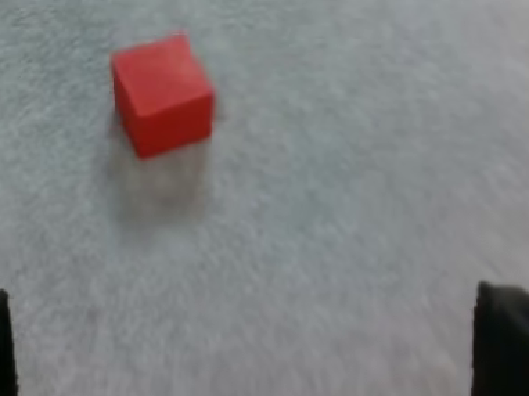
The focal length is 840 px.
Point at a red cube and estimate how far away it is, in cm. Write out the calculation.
Location: (164, 92)
Edges: (146, 45), (180, 146)
Size in pixels = sqrt((180 - 146)**2 + (146 - 45)**2) = 107 px
Real size ~ 5.3 cm
Distance = focal length * real size / size in pixels = 840 * 5.3 / 107 = 41.6 cm
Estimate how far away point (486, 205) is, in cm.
41.5
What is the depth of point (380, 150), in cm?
43.0
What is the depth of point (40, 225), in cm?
39.4
